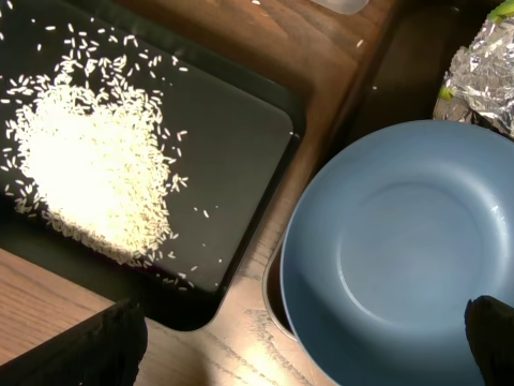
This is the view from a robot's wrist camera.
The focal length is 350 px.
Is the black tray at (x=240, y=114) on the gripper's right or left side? left
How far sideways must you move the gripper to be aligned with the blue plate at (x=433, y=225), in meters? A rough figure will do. right by 0.10 meters
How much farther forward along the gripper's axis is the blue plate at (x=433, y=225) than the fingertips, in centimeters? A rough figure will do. 17 centimeters
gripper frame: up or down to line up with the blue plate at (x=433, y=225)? down
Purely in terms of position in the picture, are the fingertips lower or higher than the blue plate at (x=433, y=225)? lower
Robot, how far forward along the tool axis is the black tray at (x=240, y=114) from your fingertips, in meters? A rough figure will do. 0.20 meters
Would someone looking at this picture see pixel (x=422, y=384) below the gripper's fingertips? yes
